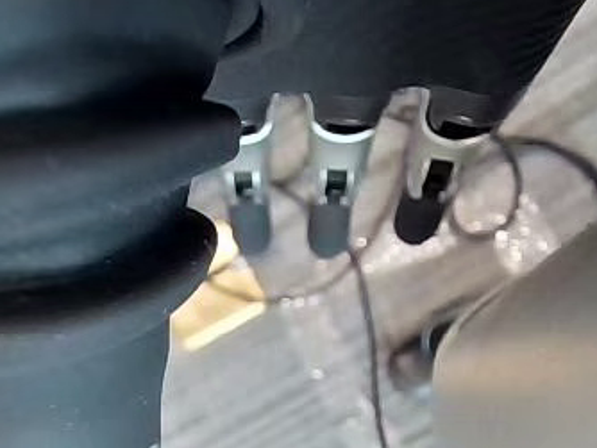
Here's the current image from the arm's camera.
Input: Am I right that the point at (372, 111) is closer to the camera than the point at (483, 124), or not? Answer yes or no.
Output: No.
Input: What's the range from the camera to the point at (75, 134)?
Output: About 44 millimeters.
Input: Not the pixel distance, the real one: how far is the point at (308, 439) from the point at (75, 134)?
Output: About 588 millimeters.
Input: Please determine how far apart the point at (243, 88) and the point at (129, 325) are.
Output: About 53 millimeters.
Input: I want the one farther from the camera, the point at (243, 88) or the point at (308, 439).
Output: The point at (308, 439).
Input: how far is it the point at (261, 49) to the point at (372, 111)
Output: About 71 millimeters.
